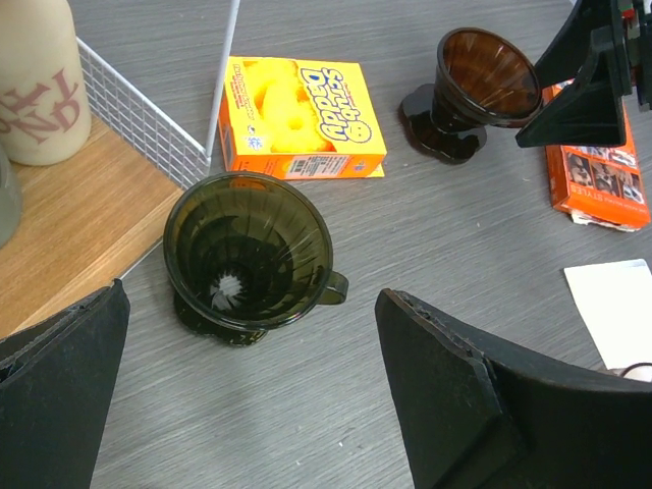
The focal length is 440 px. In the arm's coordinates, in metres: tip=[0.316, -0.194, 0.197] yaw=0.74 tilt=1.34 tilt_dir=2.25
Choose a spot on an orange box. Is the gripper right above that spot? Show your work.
Orange box: at (316, 140)
Spot straight below the gripper: (199, 384)
Gap right in the image ≈ 0.081 m
Gap up in the image ≈ 0.193 m
Image right, in the arm's axes = (cos(yaw), sin(yaw)) = (cos(0.74), sin(0.74)) = (0.738, 0.674)
Image up, in the arm's axes = (-sin(yaw), cos(yaw)) = (-0.674, 0.738)
Move = gap right × image right + gap up × image up = 0.081 × (0.738, 0.674) + 0.193 × (-0.674, 0.738) = (-0.070, 0.197) m
Target = tip + move = (0.316, -0.194) + (-0.070, 0.197) = (0.246, 0.003) m
Length of the move = √((-0.070)² + 0.197²) = 0.209 m
Lined up (within 0.02 m)? 0.209 ≥ 0.02, so no
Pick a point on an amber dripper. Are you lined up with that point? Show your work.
Amber dripper: at (459, 111)
Spot straight below the gripper: (199, 384)
Gap right in the image ≈ 0.210 m
Gap up in the image ≈ 0.230 m
Image right, in the arm's axes = (cos(yaw), sin(yaw)) = (cos(0.74), sin(0.74)) = (0.738, 0.674)
Image up, in the arm's axes = (-sin(yaw), cos(yaw)) = (-0.674, 0.738)
Move = gap right × image right + gap up × image up = 0.210 × (0.738, 0.674) + 0.230 × (-0.674, 0.738) = (0.000, 0.311) m
Target = tip + move = (0.316, -0.194) + (0.000, 0.311) = (0.316, 0.117) m
Length of the move = √(0.000² + 0.311²) = 0.311 m
Lined up (within 0.02 m)? 0.311 ≥ 0.02, so no
